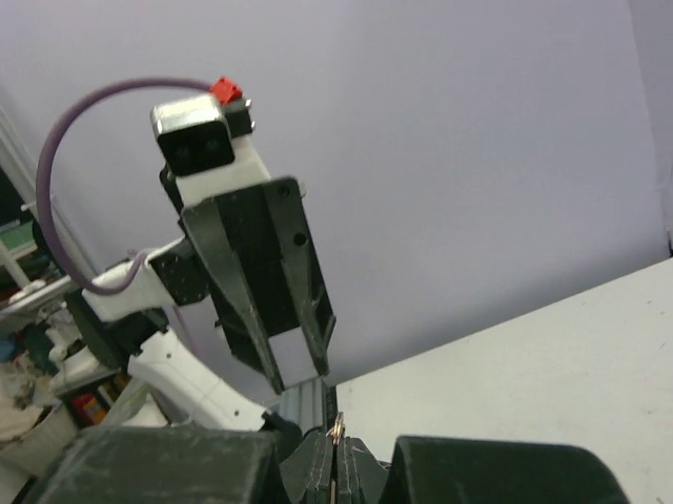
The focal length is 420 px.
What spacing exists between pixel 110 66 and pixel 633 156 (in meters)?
0.93

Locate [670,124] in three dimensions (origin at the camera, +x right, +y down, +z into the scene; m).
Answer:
(0.577, -0.217, 0.703)

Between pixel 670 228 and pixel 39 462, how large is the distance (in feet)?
9.80

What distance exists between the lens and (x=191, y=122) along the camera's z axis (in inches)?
9.28

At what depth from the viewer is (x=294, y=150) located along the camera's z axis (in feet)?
2.35

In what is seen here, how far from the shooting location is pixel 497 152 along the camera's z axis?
0.74 metres

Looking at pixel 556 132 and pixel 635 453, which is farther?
pixel 556 132

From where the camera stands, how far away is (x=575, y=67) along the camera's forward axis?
2.309ft

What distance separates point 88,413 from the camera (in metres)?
2.37

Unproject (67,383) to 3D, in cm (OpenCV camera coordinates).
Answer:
(-86.3, 43.1, 132.4)

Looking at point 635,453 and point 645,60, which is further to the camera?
point 645,60

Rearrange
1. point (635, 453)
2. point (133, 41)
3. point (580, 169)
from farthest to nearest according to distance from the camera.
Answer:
point (580, 169) > point (133, 41) > point (635, 453)

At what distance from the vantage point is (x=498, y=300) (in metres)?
0.84

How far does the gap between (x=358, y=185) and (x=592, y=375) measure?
47.3cm

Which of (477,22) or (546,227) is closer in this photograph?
(477,22)

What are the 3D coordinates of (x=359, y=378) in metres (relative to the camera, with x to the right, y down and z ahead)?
(0.048, 0.251, 0.811)

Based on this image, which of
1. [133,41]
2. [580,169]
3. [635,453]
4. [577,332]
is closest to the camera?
[635,453]

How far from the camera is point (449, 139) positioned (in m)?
0.73

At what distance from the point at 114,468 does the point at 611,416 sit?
2.129ft

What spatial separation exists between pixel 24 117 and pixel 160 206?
0.822ft

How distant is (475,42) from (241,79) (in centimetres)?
39.2

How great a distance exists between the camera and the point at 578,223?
31.39 inches

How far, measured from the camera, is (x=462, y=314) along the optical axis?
0.84 metres
